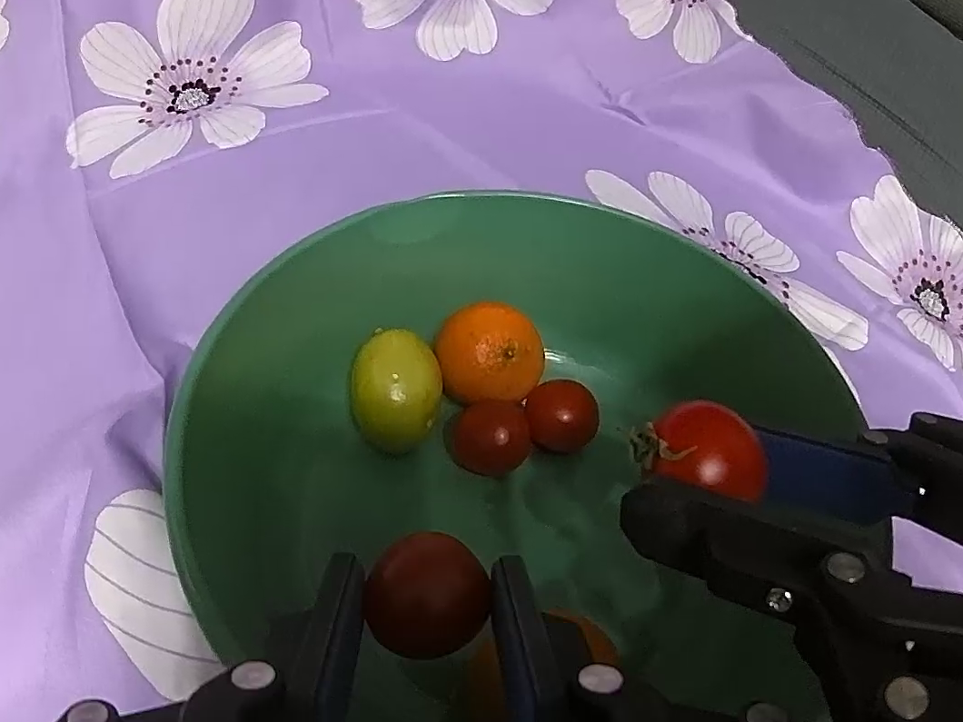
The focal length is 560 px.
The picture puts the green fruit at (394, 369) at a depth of 200 mm.
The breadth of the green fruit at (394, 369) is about 34 mm.
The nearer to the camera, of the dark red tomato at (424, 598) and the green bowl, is the dark red tomato.
